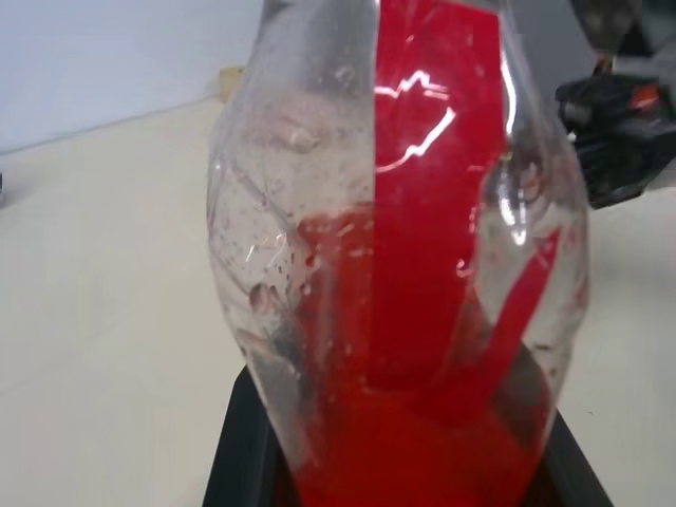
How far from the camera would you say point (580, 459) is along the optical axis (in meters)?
0.065

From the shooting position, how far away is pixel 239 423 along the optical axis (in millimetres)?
65

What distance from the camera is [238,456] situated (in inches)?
2.42

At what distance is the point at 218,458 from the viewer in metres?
0.070
